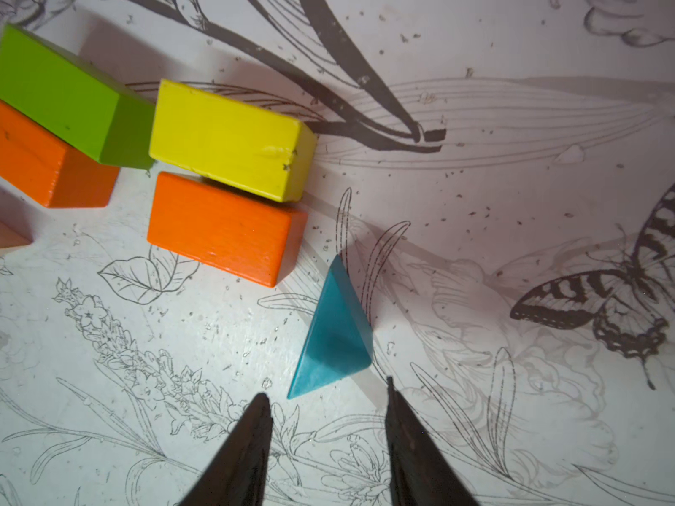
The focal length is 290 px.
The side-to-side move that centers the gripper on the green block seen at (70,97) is 109 millimeters to the left.
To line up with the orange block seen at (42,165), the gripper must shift left.
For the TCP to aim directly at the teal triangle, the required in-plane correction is 4 millimeters to the right and 3 millimeters up.
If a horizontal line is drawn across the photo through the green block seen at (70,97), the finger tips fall below it.
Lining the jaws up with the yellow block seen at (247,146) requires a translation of 32 millimeters to the left and 71 millimeters up.
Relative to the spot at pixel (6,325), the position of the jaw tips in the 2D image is lower.
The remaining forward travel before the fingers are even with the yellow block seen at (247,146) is 55 millimeters.
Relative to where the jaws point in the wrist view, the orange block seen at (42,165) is 62 millimeters up.
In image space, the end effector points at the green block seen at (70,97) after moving up.
